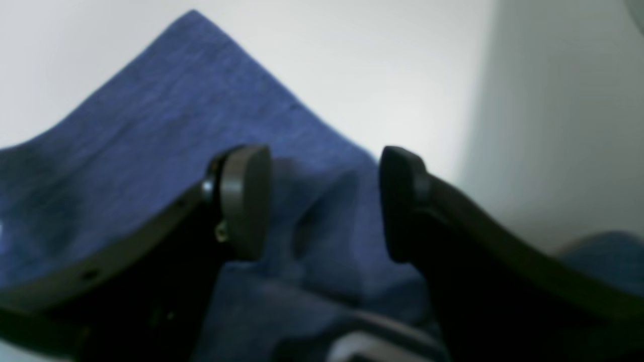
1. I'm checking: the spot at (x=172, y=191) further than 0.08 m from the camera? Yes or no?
yes
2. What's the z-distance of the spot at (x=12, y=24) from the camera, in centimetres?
11.8 cm
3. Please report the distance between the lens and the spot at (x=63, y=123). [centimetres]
11.6 cm
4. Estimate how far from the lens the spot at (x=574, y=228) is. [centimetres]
16.0 cm
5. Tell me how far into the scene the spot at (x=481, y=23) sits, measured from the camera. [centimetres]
16.0 cm
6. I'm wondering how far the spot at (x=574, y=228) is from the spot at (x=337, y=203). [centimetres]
14.4 cm
